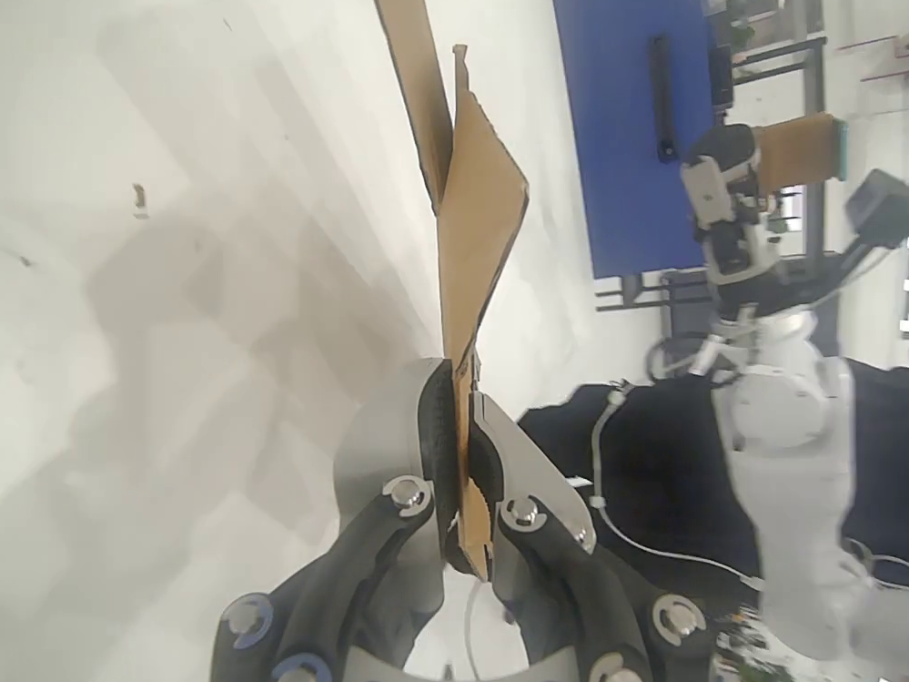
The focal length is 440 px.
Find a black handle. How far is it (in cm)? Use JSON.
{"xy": [656, 53], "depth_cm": 48.0}
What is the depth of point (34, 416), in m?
0.123
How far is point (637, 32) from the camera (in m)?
0.493
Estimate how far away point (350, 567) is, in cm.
7.7
